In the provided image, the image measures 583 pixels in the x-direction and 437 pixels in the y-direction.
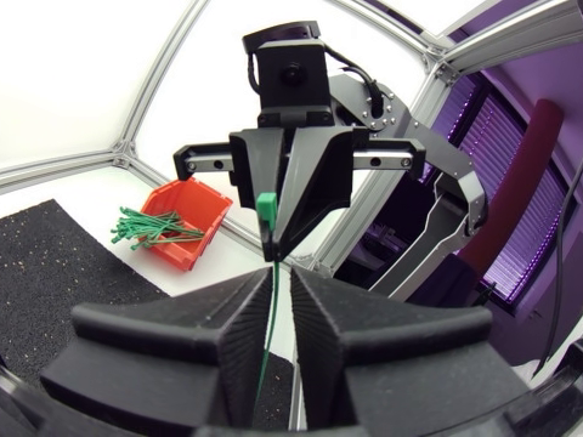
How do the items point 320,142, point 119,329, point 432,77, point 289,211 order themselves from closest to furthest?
1. point 119,329
2. point 289,211
3. point 320,142
4. point 432,77

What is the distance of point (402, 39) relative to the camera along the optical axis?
607 mm

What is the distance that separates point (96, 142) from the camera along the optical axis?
62.9 centimetres

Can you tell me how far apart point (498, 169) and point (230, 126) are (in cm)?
284.4

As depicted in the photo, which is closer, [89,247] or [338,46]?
[89,247]

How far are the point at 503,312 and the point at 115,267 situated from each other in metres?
3.798

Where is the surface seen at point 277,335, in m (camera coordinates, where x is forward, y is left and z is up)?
(0.529, 0.027, -0.241)

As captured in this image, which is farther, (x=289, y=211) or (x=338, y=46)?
(x=338, y=46)

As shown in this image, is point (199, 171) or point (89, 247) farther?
point (89, 247)

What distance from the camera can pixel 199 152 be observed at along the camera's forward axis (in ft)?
0.593

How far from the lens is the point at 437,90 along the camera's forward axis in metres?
0.630

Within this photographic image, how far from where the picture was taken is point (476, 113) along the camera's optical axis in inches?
80.23

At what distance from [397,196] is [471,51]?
1417 millimetres

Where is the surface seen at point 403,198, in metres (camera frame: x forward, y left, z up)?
(1.801, -0.781, 0.130)

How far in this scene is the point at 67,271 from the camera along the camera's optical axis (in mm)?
327

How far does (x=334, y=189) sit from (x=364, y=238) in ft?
5.193

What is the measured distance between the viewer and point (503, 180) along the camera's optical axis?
1953 millimetres

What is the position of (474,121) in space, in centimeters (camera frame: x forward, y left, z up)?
(216.2, -181.7, 90.8)

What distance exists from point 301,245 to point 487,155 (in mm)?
2547

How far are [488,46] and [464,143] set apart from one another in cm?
228.6

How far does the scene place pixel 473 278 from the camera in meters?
1.024

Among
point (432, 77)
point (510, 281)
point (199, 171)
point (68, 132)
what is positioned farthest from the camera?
point (510, 281)

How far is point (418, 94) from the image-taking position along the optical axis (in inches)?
25.55
